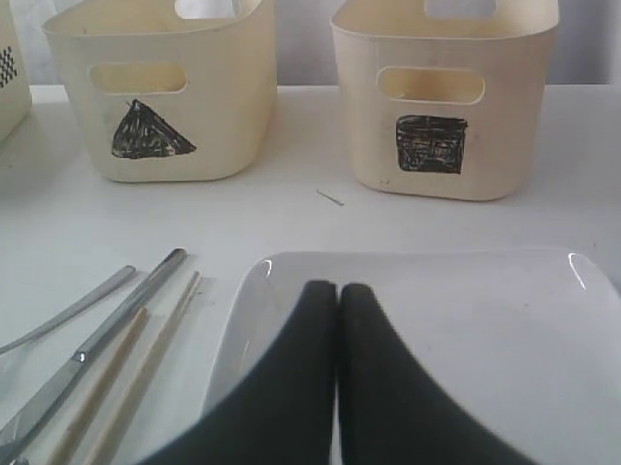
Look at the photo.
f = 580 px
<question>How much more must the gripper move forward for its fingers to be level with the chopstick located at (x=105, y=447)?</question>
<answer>approx. 14.4 cm</answer>
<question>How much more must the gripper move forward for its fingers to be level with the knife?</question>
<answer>approx. 17.3 cm</answer>
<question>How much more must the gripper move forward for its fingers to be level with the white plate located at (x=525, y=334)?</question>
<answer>approx. 21.1 cm</answer>
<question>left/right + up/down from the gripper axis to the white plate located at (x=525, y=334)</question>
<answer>12.2 cm to the right, then 16.0 cm down</answer>
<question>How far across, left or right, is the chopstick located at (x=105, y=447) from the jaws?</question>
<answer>12.2 cm to the left</answer>
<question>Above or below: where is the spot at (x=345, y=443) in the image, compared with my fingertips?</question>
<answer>below</answer>
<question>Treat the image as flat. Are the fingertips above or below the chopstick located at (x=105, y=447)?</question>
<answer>above</answer>
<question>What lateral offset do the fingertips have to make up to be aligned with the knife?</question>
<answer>16.9 cm to the left</answer>
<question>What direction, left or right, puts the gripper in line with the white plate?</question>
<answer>right</answer>
